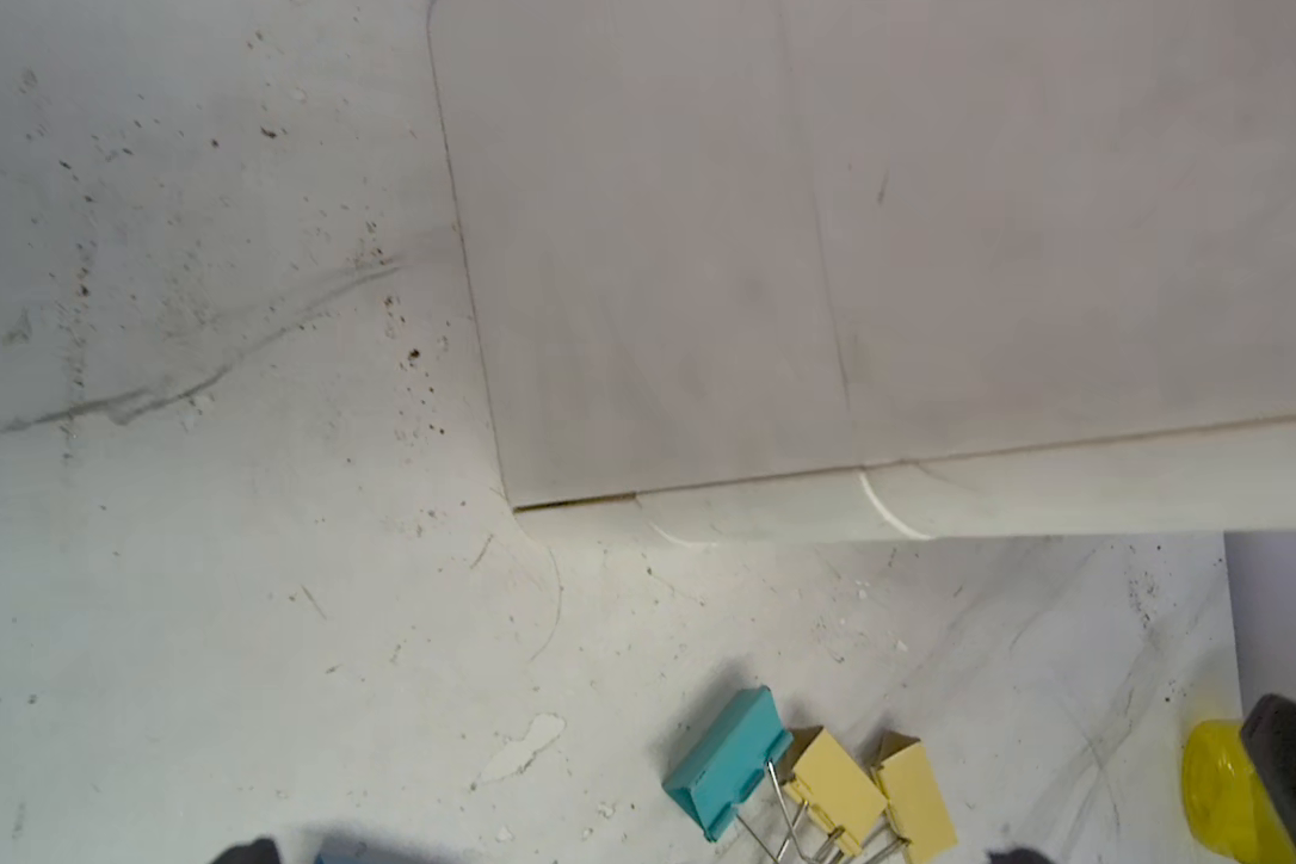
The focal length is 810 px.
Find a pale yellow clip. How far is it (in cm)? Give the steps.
Location: (903, 764)
Opposite edges: (887, 733), (934, 857)
Span in the image = sqrt((934 - 887)^2 + (857 - 733)^2) = 133 px
Actual span ≈ 5.7 cm
Depth = focal length * actual span / span in the image = 810 * 5.7 / 133 = 34.7 cm
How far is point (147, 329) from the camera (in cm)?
22.0
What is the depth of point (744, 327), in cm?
17.0
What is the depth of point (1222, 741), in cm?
55.3
